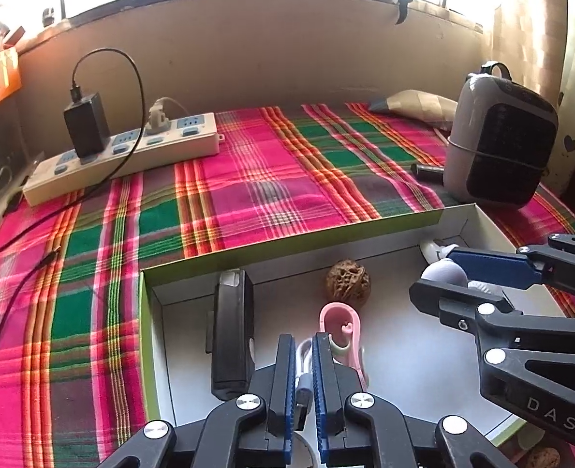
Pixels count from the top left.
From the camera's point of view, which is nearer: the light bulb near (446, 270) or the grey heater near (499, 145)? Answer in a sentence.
Out of the light bulb near (446, 270) and the grey heater near (499, 145), closest to the camera is the light bulb.
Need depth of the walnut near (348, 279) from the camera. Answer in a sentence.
Relative to the camera, the walnut near (348, 279) sits at a depth of 157 mm.
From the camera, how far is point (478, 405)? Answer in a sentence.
The camera sees point (478, 405) at a depth of 121 mm.
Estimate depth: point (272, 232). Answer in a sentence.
From the lens, point (272, 232) is about 220 mm away.
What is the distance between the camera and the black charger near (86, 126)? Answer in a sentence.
The distance from the camera to the black charger near (86, 126) comes out to 256 mm.
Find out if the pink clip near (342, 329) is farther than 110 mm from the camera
Yes
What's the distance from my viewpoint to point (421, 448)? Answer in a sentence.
From the lens, point (421, 448) is about 53 mm away.
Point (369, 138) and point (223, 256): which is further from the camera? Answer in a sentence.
Between point (369, 138) and point (223, 256), the one lying at greater depth is point (369, 138).
